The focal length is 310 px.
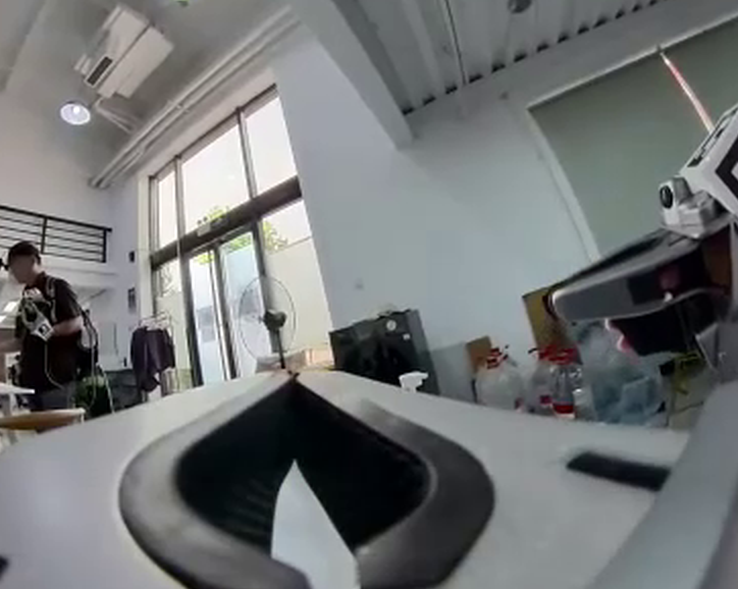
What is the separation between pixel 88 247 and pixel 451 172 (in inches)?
259.67

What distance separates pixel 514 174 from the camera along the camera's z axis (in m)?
2.607

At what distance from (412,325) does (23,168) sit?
22.571 ft

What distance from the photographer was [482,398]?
79.84 inches

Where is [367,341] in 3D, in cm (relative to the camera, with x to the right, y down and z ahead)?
(-0.3, 33.5, 225.3)

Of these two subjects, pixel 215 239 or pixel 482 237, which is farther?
pixel 215 239

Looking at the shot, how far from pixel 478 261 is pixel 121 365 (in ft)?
20.122

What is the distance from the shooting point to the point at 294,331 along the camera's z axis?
377.9 centimetres

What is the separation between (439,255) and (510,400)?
1.388 m

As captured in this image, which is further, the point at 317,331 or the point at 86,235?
the point at 86,235

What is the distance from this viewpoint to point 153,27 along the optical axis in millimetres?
2581

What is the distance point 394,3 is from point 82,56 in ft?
15.891

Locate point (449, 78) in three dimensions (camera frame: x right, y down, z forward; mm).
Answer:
(840, -1922, 2424)

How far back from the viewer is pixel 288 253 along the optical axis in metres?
3.836

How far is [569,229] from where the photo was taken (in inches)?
97.69

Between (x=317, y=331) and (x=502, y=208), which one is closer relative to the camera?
(x=502, y=208)

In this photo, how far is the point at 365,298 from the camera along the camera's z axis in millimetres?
3094

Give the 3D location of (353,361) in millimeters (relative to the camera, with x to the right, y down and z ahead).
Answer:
(-103, 492, 2289)

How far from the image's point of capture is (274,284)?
387.9 centimetres

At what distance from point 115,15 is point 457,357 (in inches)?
231.09

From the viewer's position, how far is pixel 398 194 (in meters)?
2.965
